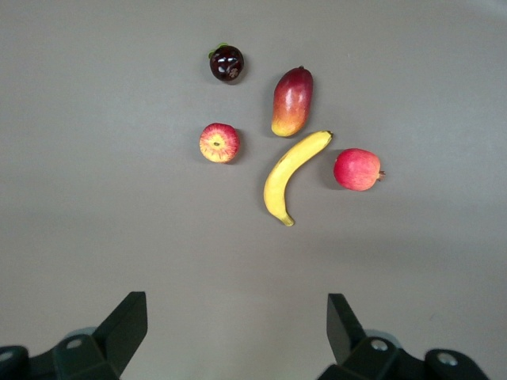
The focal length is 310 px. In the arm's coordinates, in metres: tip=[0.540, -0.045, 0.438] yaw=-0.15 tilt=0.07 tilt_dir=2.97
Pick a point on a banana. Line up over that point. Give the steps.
Banana: pixel (280, 176)
Going straight down, the gripper lands at: (267, 207)
Gap right in the image ≈ 0.024 m
Gap up in the image ≈ 0.057 m
Image right, in the arm's axes = (cos(yaw), sin(yaw)) = (cos(-0.15), sin(-0.15)) = (0.989, -0.149)
Image up, in the arm's axes = (-sin(yaw), cos(yaw)) = (0.149, 0.989)
Move = gap right × image right + gap up × image up = 0.024 × (0.989, -0.149) + 0.057 × (0.149, 0.989) = (0.032, 0.053) m
Target = tip + move = (0.540, -0.045) + (0.032, 0.053) = (0.572, 0.008) m
Length of the move = √(0.032² + 0.053²) = 0.062 m
Lined up to begin with (within 0.02 m)? 0.062 ≥ 0.02, so no
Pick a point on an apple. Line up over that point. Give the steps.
Apple: pixel (219, 142)
Going straight down, the gripper lands at: (267, 207)
Gap right in the image ≈ -0.081 m
Gap up in the image ≈ 0.118 m
Image right, in the arm's axes = (cos(yaw), sin(yaw)) = (cos(-0.15), sin(-0.15)) = (0.989, -0.149)
Image up, in the arm's axes = (-sin(yaw), cos(yaw)) = (0.149, 0.989)
Move = gap right × image right + gap up × image up = -0.081 × (0.989, -0.149) + 0.118 × (0.149, 0.989) = (-0.063, 0.129) m
Target = tip + move = (0.540, -0.045) + (-0.063, 0.129) = (0.477, 0.084) m
Length of the move = √((-0.063)² + 0.129²) = 0.144 m
Lined up to begin with (within 0.02 m)? 0.144 ≥ 0.02, so no
